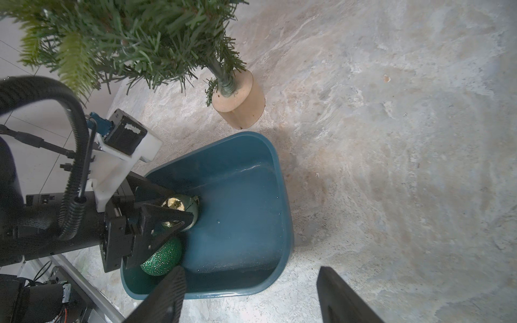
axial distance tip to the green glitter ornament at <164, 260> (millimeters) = 113
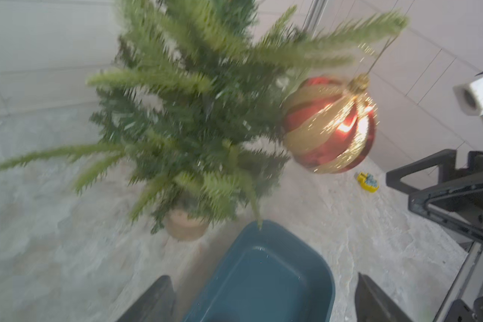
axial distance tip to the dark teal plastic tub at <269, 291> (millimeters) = 192
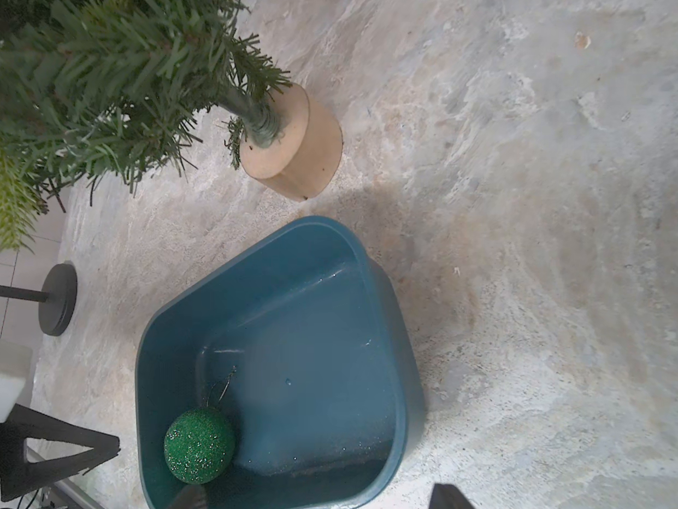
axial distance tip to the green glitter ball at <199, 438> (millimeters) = 157
